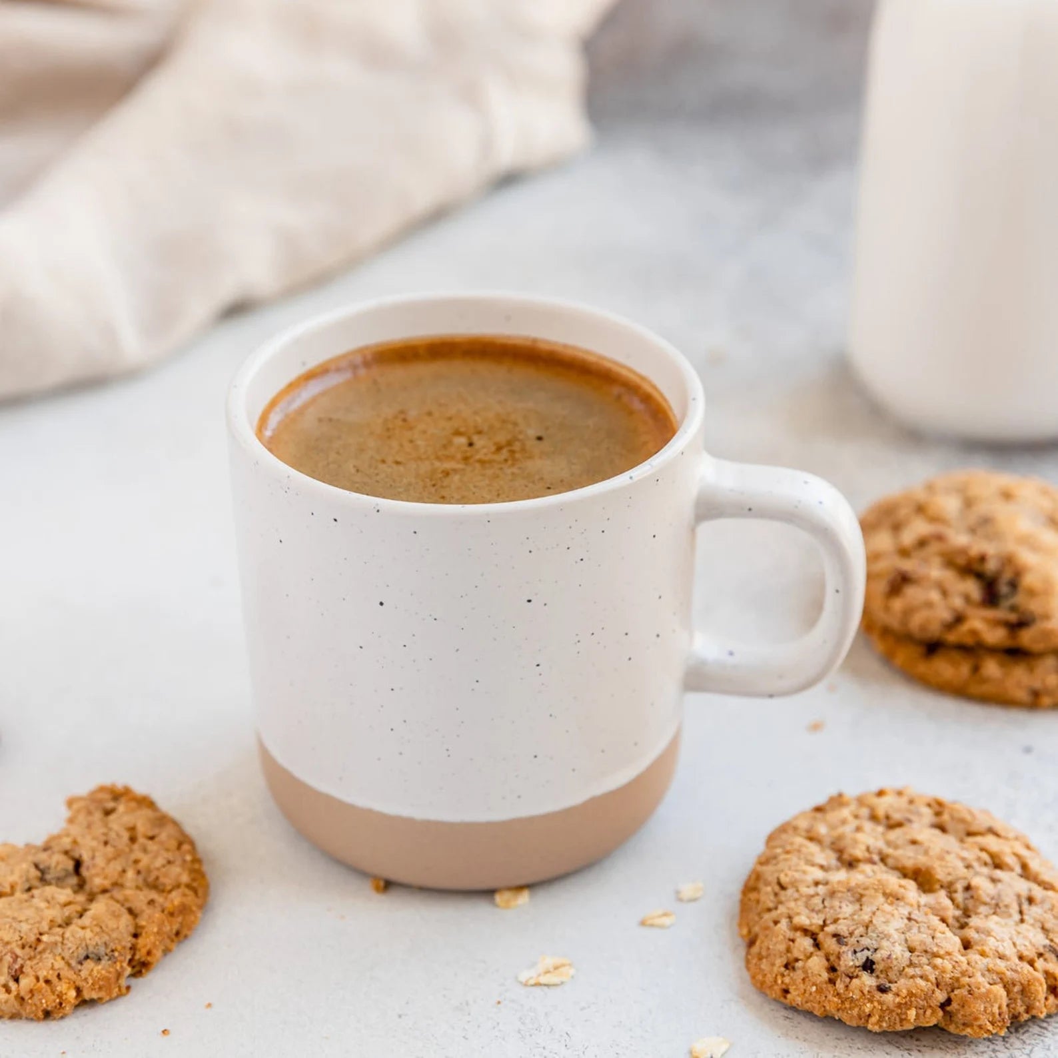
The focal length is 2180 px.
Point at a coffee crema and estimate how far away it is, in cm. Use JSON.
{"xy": [467, 420], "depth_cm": 41.6}
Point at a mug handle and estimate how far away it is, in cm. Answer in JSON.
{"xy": [837, 573], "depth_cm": 39.4}
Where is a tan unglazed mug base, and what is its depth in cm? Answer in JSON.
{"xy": [471, 841], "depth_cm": 39.5}
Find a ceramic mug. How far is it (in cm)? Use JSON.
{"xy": [498, 622], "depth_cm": 37.3}
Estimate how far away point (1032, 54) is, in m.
0.505
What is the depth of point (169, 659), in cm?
47.6
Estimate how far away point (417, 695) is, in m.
0.379
